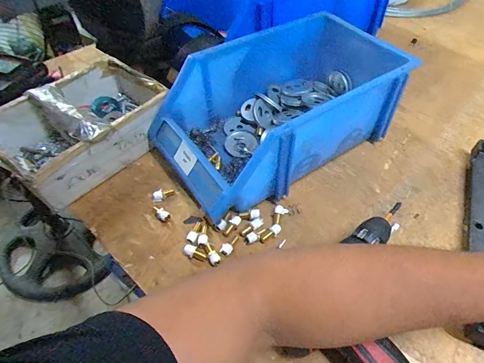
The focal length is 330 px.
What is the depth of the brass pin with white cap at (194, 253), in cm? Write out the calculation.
Edge pixels: (183, 247), (207, 259)
True span ~ 3.2 cm
Span in pixels = sqrt((207 - 183)**2 + (259 - 247)**2) = 27 px
Distance from the camera = focal length * true span / span in pixels = 330 * 3.2 / 27 = 39.1 cm
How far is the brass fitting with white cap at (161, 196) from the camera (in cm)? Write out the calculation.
Edge pixels: (152, 200), (173, 189)
True span ~ 3.2 cm
Span in pixels = sqrt((173 - 152)**2 + (200 - 189)**2) = 24 px
Distance from the camera = focal length * true span / span in pixels = 330 * 3.2 / 24 = 44.0 cm
